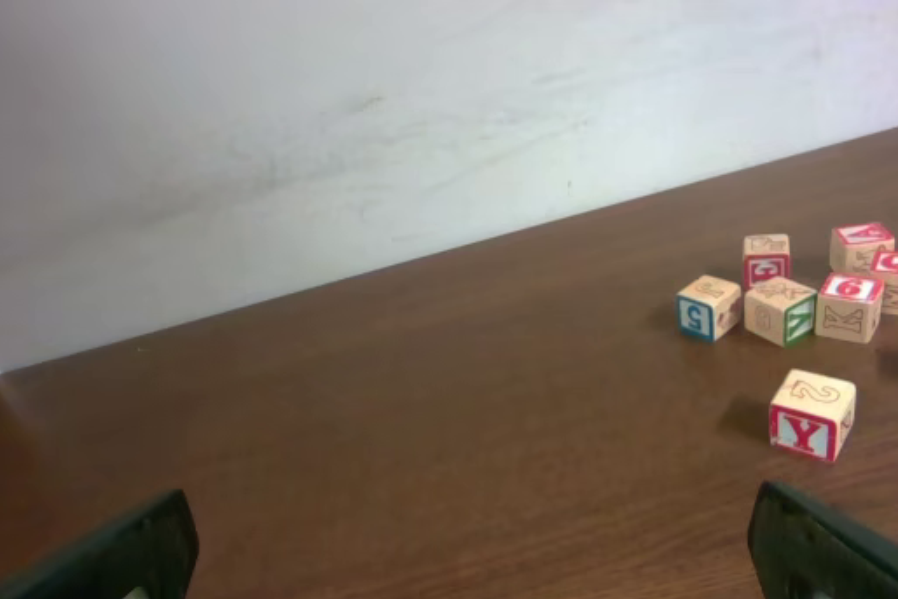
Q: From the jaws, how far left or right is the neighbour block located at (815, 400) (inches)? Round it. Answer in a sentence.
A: It comes to 7 inches right.
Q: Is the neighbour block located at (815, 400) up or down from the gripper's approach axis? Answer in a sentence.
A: Go down.
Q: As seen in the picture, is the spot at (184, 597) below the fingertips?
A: Yes.
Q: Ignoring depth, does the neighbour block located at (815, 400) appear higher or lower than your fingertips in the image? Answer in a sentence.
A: The neighbour block located at (815, 400) is higher in the image.
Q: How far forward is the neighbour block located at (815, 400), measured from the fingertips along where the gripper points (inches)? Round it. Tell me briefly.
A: 6 inches forward.
